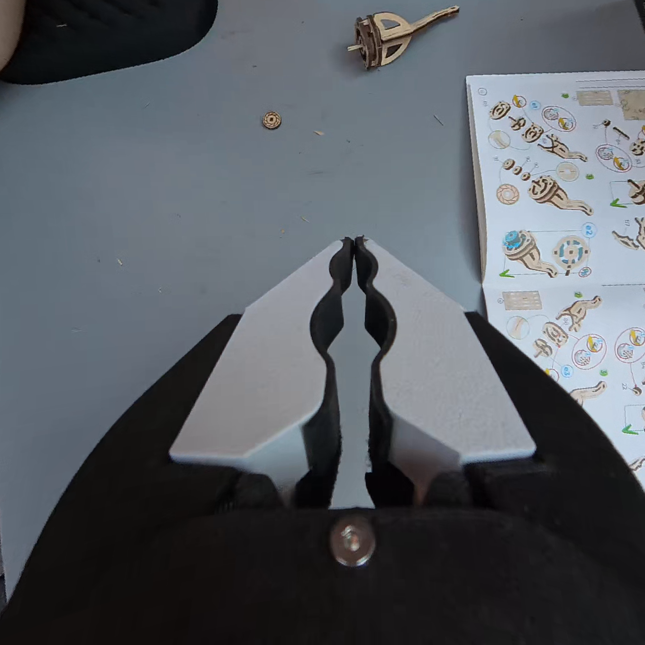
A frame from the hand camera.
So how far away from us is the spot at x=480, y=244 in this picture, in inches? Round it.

That's 10 inches.

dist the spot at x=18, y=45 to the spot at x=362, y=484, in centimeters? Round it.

Looks like 37 centimeters.

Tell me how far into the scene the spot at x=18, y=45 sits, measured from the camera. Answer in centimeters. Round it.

26 centimeters from the camera.

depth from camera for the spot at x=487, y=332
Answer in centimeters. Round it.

Its depth is about 9 centimeters.

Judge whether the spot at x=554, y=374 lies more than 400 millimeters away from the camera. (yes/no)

No.

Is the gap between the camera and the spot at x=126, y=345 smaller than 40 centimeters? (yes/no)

Yes.

